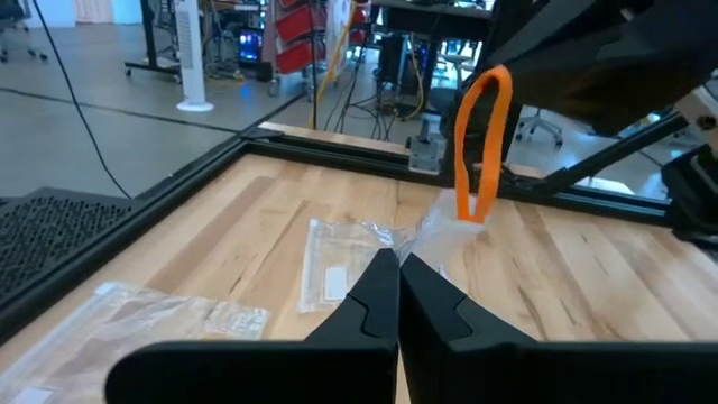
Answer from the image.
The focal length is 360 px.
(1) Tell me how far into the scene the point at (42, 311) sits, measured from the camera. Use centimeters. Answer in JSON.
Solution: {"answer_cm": 29.1}
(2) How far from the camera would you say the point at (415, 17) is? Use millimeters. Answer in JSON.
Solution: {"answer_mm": 927}
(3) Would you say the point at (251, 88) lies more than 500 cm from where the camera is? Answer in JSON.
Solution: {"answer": false}
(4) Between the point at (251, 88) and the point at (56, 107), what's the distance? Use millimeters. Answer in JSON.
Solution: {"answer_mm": 1768}
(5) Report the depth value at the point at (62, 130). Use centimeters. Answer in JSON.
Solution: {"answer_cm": 240.1}
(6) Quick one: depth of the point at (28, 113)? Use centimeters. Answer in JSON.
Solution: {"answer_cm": 257.8}
